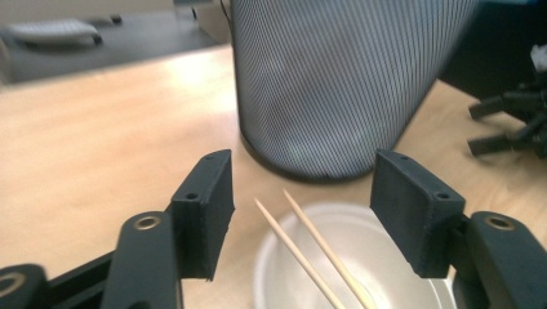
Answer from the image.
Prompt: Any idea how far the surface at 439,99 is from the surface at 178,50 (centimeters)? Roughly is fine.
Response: 168 centimetres

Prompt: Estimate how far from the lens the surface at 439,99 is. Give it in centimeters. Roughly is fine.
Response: 47 centimetres

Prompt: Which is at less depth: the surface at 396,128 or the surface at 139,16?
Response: the surface at 396,128

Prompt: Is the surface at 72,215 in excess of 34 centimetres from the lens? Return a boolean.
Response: false

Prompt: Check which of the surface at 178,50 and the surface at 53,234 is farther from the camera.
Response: the surface at 178,50

